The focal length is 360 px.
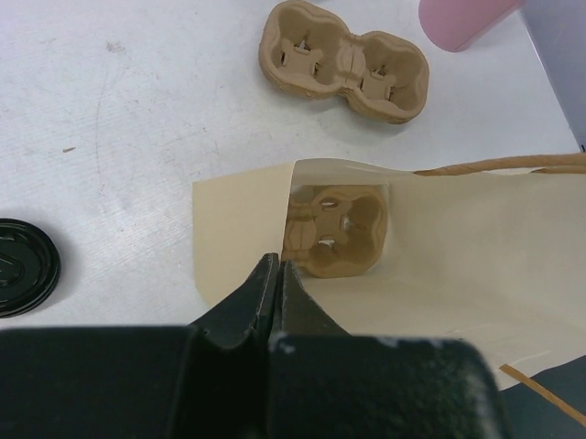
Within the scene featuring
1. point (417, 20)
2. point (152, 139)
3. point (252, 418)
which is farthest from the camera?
point (417, 20)

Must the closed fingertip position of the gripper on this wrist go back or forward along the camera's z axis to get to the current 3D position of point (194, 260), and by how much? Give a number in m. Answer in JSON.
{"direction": "forward", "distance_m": 0.261}

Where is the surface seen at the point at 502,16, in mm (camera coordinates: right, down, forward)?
(282, -276, 475)

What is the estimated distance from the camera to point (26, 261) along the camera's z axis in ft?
1.118

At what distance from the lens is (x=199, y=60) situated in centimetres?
43.7

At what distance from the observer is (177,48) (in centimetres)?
43.0

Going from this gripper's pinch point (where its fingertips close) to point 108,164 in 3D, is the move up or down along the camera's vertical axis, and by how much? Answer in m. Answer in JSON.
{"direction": "up", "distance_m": 0.083}

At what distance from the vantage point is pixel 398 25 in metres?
0.525

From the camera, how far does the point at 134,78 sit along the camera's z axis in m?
0.413

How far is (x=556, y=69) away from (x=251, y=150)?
57.3 cm

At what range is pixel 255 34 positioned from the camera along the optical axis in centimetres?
46.1

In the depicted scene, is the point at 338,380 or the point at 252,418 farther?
the point at 252,418

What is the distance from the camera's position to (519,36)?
1.951 feet

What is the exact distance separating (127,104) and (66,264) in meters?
0.189

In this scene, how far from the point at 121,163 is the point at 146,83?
0.325 ft

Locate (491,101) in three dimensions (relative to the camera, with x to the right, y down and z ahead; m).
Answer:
(0.314, -0.191, 0.560)

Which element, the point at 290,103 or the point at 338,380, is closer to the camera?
the point at 338,380

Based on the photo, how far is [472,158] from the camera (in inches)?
21.15

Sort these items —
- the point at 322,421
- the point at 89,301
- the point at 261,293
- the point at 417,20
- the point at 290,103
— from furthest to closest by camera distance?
the point at 417,20 > the point at 290,103 > the point at 89,301 > the point at 261,293 > the point at 322,421

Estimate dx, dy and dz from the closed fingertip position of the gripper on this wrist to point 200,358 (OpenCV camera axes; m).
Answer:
(-0.005, -0.002, -0.110)

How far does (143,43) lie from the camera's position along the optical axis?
1.376 ft

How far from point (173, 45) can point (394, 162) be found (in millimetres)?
320

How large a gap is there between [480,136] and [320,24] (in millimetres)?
299

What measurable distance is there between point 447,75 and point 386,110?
18.5cm

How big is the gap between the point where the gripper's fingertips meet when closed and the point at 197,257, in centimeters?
27.6

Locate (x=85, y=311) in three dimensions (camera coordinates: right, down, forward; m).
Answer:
(-0.216, 0.092, 0.375)
